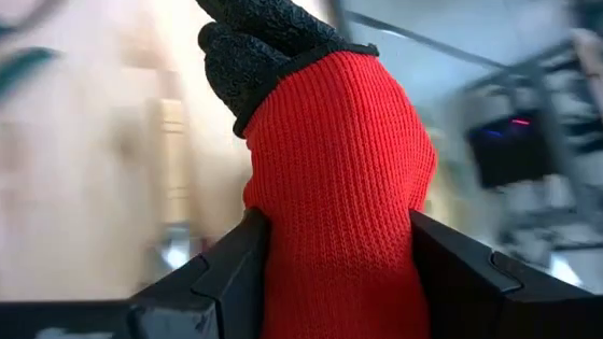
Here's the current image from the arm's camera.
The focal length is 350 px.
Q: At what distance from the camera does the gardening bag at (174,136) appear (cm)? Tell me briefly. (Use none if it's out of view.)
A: none
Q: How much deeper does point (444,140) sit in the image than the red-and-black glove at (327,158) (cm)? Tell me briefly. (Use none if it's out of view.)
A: Depth difference is 252.0 centimeters.
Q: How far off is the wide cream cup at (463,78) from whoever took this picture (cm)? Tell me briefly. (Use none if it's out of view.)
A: none
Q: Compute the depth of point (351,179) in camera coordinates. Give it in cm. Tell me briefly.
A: Roughly 8.7 centimeters.
